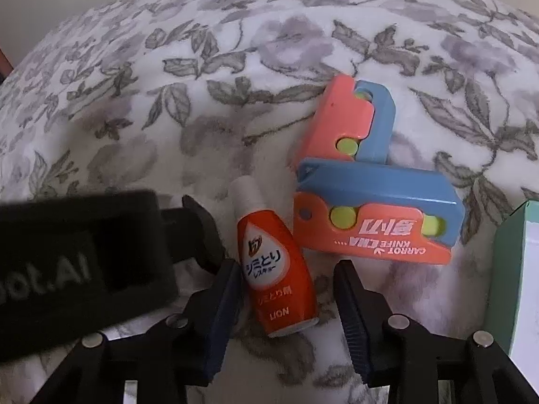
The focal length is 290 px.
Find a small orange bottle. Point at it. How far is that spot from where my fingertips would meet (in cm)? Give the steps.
Where the fingertips would meet: pixel (286, 270), depth ≈ 12.9 cm
Small orange bottle: pixel (274, 267), depth ≈ 10.9 cm
Ahead = object depth − fingertip depth = 10.9 − 12.9 = -2.0 cm
Right of the fingertips ≈ -0.5 cm
Down from the fingertips ≈ -0.7 cm
Distance = √(ahead² + right² + down²) = √((-2.0)² + (-0.5)² + (-0.7)²) = 2.2 cm
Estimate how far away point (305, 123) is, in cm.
17.0
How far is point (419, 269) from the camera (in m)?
0.120
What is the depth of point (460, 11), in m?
0.215
